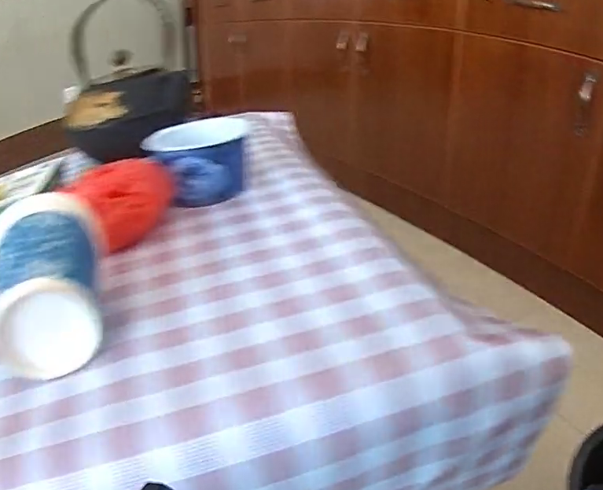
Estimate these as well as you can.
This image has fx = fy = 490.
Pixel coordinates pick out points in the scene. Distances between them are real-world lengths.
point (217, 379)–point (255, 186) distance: 8.7 in
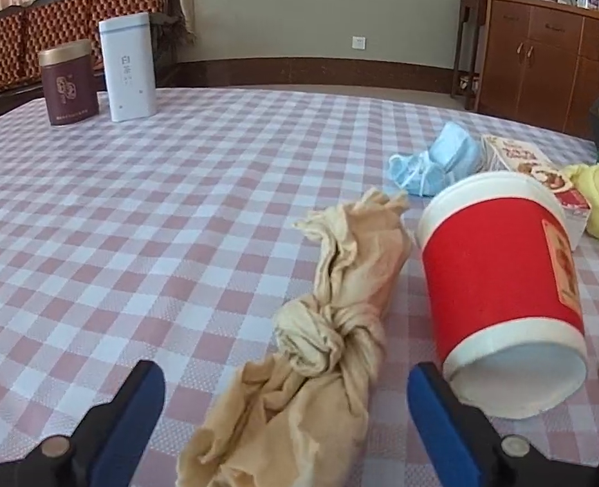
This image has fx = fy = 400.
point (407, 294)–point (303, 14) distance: 96.3 in
